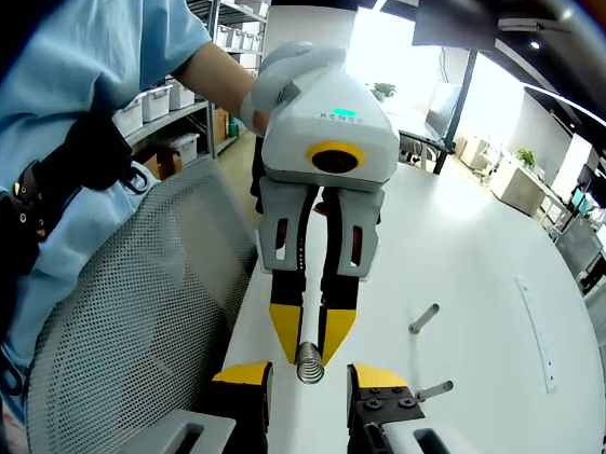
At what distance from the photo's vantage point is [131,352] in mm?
149

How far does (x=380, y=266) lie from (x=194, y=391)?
0.321m

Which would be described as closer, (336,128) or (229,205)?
(336,128)

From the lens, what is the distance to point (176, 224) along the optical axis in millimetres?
240

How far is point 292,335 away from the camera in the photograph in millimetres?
139

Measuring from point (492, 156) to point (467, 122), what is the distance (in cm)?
85.9

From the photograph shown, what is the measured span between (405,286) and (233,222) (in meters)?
0.276

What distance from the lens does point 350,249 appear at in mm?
148

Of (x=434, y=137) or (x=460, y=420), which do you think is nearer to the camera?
(x=460, y=420)

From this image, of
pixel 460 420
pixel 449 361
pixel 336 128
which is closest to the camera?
pixel 336 128

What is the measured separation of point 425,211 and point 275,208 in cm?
46.5

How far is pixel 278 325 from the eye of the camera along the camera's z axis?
0.460 ft

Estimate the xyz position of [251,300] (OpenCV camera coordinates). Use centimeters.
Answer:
(-6.6, 9.2, 27.3)

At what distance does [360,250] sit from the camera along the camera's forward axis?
5.88 inches

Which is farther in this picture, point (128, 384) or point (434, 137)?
point (434, 137)

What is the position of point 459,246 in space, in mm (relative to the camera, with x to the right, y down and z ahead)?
(340, 32, 414)

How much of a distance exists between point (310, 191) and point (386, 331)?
21.5 centimetres

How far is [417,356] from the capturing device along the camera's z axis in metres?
0.231

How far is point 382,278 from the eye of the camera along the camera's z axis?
0.325 metres

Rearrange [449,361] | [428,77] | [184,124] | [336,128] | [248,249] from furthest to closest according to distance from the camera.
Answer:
[428,77] → [184,124] → [248,249] → [449,361] → [336,128]

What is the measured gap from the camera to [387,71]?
3.147m

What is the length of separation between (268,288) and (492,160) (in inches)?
174.43

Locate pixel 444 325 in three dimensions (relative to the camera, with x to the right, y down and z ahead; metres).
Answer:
(0.209, 0.138, 0.267)
